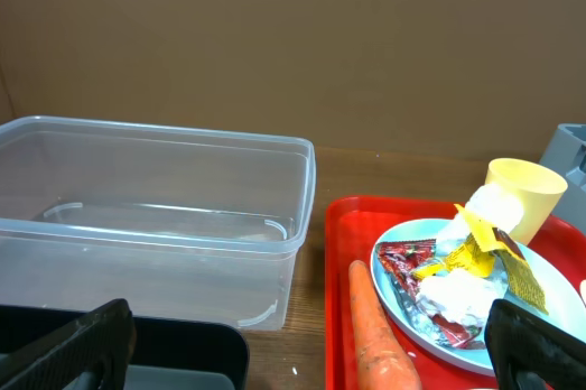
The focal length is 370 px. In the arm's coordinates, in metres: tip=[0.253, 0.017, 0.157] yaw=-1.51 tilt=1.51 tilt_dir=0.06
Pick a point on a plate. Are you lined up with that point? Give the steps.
Plate: pixel (567, 316)
Going straight down, the gripper lands: below the image
Offset right in the image ≈ 0.228 m
Offset up in the image ≈ 0.147 m
Image right, in the arm's axes = (cos(yaw), sin(yaw)) = (cos(-1.51), sin(-1.51)) = (0.061, -0.998)
Image up, in the arm's axes = (-sin(yaw), cos(yaw)) = (0.998, 0.061)
Move = offset right * image right + offset up * image up = 0.228 * (0.061, -0.998) + 0.147 * (0.998, 0.061) = (0.161, -0.219) m
Goal = tip + move = (0.253, 0.017) + (0.161, -0.219) = (0.414, -0.202) m
Distance to move = sqrt(0.161^2 + (-0.219)^2) = 0.272 m
Lined up (within 0.02 m)? 0.272 >= 0.02, so no
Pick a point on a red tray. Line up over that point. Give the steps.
Red tray: pixel (361, 216)
Going straight down, the gripper lands: below the image
Offset right in the image ≈ 0.071 m
Offset up in the image ≈ 0.301 m
Image right, in the arm's axes = (cos(yaw), sin(yaw)) = (cos(-1.51), sin(-1.51)) = (0.061, -0.998)
Image up, in the arm's axes = (-sin(yaw), cos(yaw)) = (0.998, 0.061)
Move = offset right * image right + offset up * image up = 0.071 * (0.061, -0.998) + 0.301 * (0.998, 0.061) = (0.305, -0.052) m
Goal = tip + move = (0.253, 0.017) + (0.305, -0.052) = (0.558, -0.035) m
Distance to move = sqrt(0.305^2 + (-0.052)^2) = 0.309 m
Already lined up (within 0.02 m)? 0.309 >= 0.02, so no
